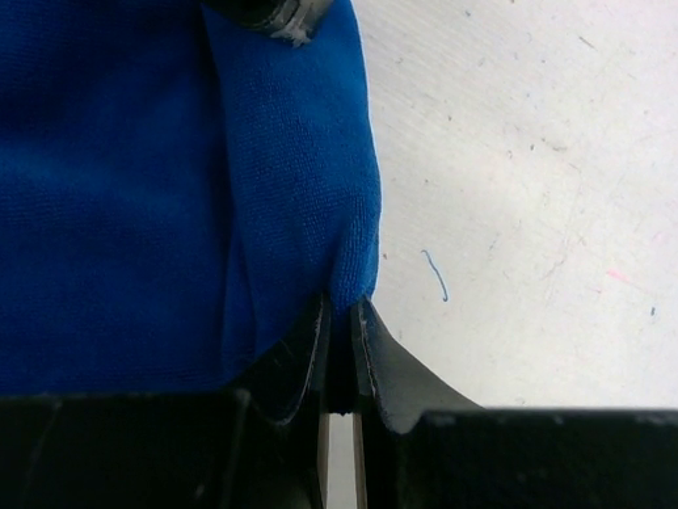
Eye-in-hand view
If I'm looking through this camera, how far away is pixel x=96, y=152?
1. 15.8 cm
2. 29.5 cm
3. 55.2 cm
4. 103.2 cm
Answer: 1. 15.8 cm
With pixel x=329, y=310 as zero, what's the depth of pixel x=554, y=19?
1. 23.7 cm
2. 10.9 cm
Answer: 2. 10.9 cm
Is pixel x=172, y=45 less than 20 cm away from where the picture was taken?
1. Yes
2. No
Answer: 1. Yes
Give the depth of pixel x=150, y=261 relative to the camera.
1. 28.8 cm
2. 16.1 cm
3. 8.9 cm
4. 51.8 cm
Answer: 2. 16.1 cm
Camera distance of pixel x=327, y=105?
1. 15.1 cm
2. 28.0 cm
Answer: 1. 15.1 cm
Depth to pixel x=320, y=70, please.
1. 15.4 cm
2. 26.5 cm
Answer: 1. 15.4 cm
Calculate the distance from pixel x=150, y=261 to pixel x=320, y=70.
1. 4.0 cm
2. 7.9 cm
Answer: 2. 7.9 cm
